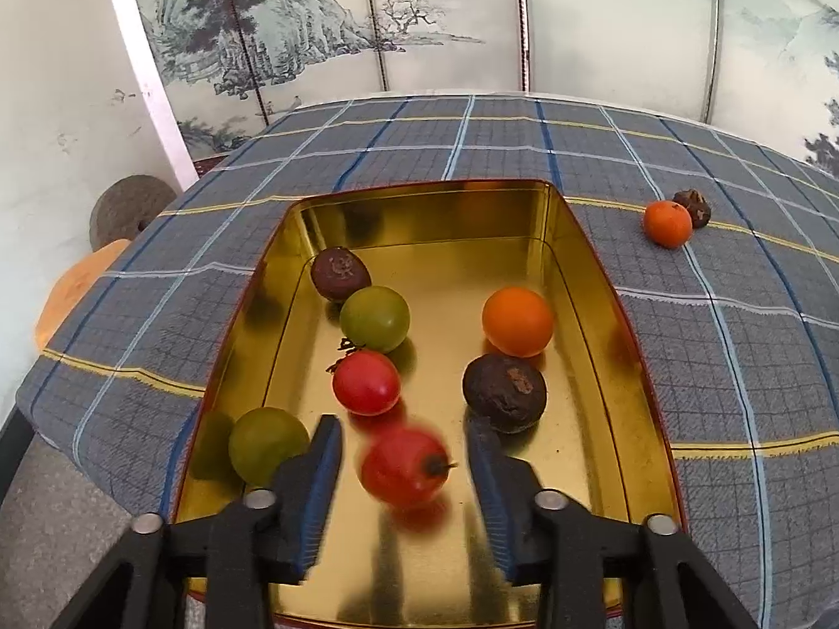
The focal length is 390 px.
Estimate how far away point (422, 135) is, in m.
0.423
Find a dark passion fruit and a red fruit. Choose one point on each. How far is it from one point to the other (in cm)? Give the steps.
Dark passion fruit: pixel (503, 388), depth ≈ 15.4 cm
Red fruit: pixel (367, 383), depth ≈ 17.0 cm
Offset across the image ≈ 5.7 cm
Depth offset = 17.0 - 15.4 = 1.6 cm
Straight-line distance = sqrt(offset across the image^2 + depth offset^2) = sqrt(5.7^2 + 1.6^2) = 5.9 cm
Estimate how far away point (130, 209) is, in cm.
122.6
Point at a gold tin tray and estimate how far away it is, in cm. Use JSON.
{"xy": [448, 244], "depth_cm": 26.4}
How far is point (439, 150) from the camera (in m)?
0.387
